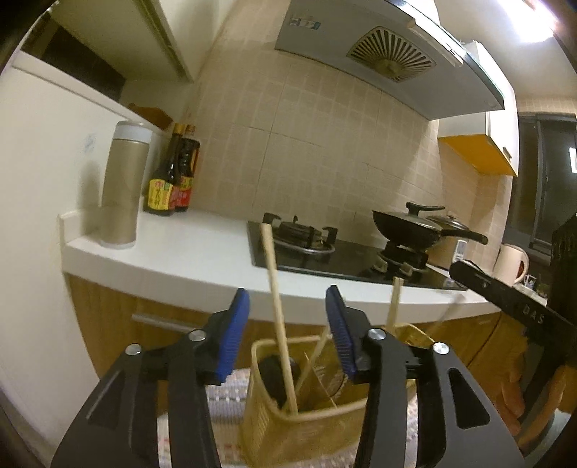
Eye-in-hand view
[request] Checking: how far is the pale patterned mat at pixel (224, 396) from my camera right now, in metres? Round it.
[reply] 0.22 metres
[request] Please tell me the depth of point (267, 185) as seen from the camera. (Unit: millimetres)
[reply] 852 millimetres
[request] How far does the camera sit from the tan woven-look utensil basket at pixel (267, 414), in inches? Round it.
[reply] 4 inches
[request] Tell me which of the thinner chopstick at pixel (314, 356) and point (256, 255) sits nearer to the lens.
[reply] The thinner chopstick at pixel (314, 356)
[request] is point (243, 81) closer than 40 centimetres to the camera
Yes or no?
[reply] No
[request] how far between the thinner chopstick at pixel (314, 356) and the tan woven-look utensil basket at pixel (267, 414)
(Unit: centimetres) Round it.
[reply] 6 centimetres
